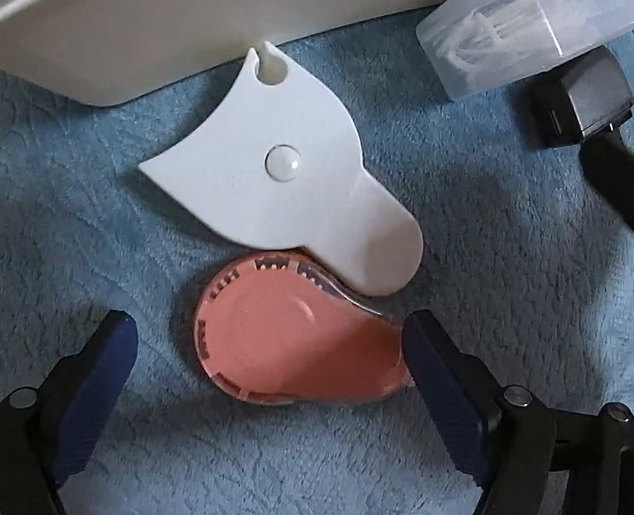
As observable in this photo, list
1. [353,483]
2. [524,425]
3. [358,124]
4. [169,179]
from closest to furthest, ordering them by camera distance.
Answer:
[524,425] < [169,179] < [358,124] < [353,483]

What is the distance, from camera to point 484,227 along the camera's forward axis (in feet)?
0.835

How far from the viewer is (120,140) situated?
210 millimetres

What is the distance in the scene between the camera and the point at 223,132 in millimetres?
195

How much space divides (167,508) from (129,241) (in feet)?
0.682

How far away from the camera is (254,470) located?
0.826ft

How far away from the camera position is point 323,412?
10.02 inches

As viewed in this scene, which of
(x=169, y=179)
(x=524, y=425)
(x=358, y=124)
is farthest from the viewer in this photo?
(x=358, y=124)

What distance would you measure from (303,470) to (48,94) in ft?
1.036

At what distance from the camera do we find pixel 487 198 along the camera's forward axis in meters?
0.253

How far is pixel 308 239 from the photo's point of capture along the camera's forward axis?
212 millimetres

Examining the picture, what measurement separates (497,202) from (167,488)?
0.312 m

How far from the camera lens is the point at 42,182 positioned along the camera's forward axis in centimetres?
20.3

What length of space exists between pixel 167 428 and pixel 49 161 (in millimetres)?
194

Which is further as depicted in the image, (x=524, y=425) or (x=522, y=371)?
(x=522, y=371)

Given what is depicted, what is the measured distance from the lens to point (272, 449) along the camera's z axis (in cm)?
25.2

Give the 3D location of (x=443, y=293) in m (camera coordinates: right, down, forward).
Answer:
(0.084, 0.025, 0.253)

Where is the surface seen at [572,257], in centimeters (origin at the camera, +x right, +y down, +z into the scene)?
(20.9, 0.7, 27.4)

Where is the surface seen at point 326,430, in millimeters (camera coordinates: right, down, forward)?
(9, 120, 257)

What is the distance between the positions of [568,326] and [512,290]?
8.0cm

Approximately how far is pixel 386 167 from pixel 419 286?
3.07 inches

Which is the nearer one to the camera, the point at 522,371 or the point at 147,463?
the point at 147,463

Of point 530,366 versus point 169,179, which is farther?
point 530,366
